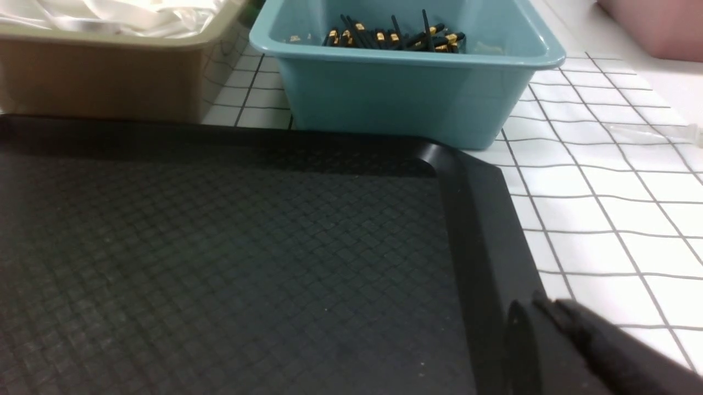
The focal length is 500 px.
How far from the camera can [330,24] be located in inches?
24.05

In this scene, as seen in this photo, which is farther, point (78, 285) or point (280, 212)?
point (280, 212)

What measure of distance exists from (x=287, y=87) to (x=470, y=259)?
196 mm

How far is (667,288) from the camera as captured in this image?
0.318m

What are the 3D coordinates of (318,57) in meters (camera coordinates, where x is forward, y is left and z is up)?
(0.354, 0.031, 0.106)

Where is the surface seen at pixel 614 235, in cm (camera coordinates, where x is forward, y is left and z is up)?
(35.7, -18.0, -2.1)

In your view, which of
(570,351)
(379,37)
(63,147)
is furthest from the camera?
(379,37)

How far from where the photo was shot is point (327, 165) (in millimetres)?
405

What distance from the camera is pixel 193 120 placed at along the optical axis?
1.403 ft

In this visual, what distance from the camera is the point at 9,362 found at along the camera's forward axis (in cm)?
25.2

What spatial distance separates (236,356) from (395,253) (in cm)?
12.0

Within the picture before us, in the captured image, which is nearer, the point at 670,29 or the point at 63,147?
the point at 63,147

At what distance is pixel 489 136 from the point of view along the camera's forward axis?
0.426 metres

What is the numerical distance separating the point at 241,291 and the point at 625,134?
38.4cm

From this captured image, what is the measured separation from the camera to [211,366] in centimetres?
25.6

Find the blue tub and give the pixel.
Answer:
(406,92)

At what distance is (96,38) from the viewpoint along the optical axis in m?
0.351

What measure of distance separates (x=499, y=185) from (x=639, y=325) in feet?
0.401
